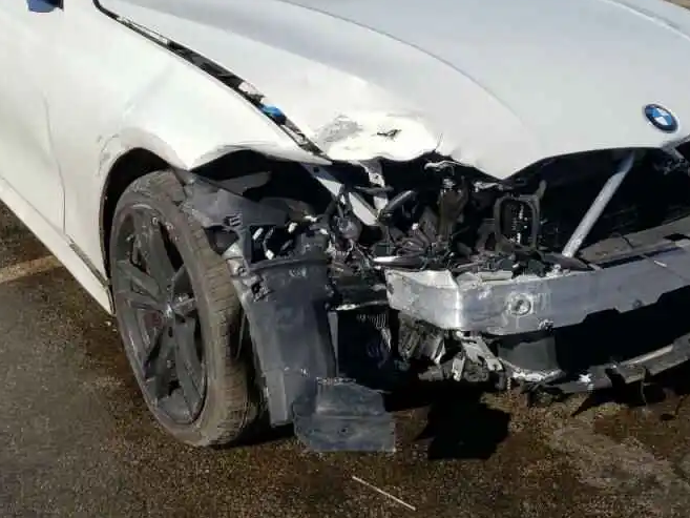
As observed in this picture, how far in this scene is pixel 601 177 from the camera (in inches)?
112

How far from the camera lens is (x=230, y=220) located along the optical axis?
2.82 m

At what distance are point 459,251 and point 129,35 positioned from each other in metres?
1.26

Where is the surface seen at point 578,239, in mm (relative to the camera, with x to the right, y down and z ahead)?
(603, -52, 2780)

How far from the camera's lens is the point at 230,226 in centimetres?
281

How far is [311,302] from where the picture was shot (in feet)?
8.90

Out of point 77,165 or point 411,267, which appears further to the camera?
point 77,165

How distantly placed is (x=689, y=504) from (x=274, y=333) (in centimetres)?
124

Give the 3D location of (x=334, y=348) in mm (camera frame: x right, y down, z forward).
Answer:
(-26, 223, 2738)

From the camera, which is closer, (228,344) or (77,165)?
(228,344)

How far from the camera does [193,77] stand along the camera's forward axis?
2.94 m

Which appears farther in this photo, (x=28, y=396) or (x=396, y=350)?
(x=28, y=396)

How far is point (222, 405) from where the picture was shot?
9.83 ft

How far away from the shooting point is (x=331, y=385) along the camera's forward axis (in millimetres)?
2711

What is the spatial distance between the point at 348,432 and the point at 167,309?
76 centimetres

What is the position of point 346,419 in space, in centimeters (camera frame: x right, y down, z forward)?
(0, 39, 265)

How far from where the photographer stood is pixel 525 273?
106 inches

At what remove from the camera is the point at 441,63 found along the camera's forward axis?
2.94 metres

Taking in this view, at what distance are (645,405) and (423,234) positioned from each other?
117 cm

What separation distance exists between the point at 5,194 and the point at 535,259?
2.44m

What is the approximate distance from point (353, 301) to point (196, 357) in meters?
0.60
